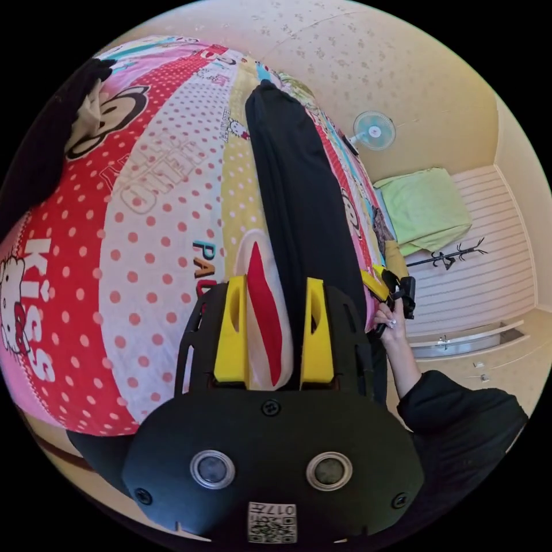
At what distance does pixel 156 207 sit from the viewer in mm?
127

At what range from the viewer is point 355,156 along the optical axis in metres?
1.151

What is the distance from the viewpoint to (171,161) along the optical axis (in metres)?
0.140

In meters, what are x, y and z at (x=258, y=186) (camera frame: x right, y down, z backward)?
(-0.031, -0.154, -0.236)

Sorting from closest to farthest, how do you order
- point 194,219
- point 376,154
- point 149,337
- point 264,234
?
point 149,337 < point 194,219 < point 264,234 < point 376,154

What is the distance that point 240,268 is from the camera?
185mm

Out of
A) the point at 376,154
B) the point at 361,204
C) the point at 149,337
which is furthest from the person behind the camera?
the point at 376,154

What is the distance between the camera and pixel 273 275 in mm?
217

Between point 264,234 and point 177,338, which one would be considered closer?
point 177,338

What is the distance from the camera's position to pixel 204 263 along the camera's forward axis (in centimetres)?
15.6

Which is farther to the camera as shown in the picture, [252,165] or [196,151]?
[252,165]

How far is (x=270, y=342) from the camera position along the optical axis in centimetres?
18.9

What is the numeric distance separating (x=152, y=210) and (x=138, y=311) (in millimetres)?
98

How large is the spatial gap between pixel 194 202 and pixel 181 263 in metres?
0.075

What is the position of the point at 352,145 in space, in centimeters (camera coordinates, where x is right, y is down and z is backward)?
(69.3, -126.2, -109.6)

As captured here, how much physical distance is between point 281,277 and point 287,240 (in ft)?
0.178

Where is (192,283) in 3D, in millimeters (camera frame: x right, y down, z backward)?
(-81, 2, -143)

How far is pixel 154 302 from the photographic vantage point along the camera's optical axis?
4.55 inches

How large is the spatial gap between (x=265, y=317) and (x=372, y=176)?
2524 mm

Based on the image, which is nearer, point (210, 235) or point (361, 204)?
point (210, 235)

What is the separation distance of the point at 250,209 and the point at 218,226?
0.205 ft

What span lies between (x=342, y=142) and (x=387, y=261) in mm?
1028

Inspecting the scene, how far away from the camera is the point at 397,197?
168.0cm
